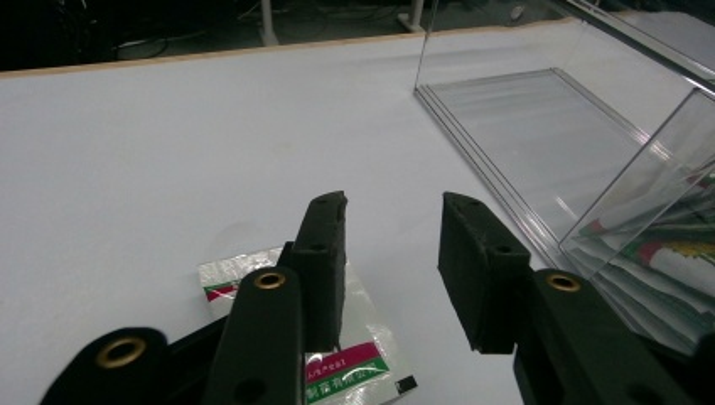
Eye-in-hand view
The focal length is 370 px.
[INFO] the spot at pixel (537, 107) depth value (centimeters): 28
[INFO] the spot at pixel (496, 102) depth value (centimeters): 28
[INFO] the box wall at (542, 127) depth value (centimeters): 26
[INFO] the spot at pixel (528, 105) depth value (centimeters): 28
[INFO] the spot at pixel (198, 196) depth value (centimeters): 21
